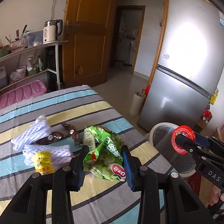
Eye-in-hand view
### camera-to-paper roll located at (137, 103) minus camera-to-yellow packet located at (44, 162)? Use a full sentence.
Measured from the camera, the paper roll located at (137, 103) sits behind the yellow packet located at (44, 162) by 96.2 centimeters.

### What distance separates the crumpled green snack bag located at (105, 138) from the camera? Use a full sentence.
From the lens, the crumpled green snack bag located at (105, 138) is about 12.2 centimeters away.

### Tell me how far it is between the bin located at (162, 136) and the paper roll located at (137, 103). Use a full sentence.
The actual distance between the bin located at (162, 136) and the paper roll located at (137, 103) is close to 70.3 centimeters.

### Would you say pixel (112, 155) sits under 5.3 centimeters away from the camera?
no

